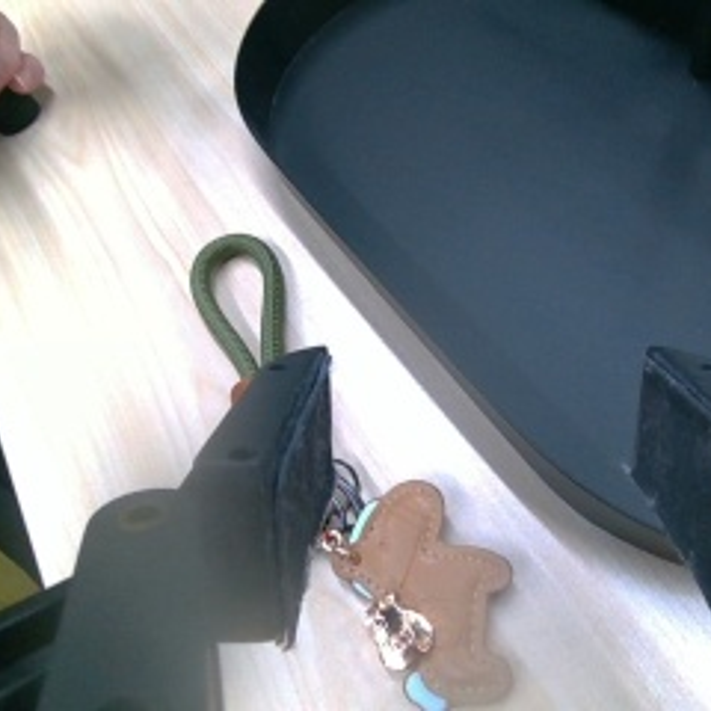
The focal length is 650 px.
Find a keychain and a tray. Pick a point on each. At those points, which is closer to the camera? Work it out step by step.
Keychain: pixel (428, 582), depth ≈ 16.9 cm
Tray: pixel (611, 179), depth ≈ 21.8 cm
Compare the depths: 16.9 < 21.8
Closer to the camera: keychain
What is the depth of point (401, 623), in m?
0.17
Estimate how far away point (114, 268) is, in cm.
25.2
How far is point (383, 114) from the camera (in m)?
0.26
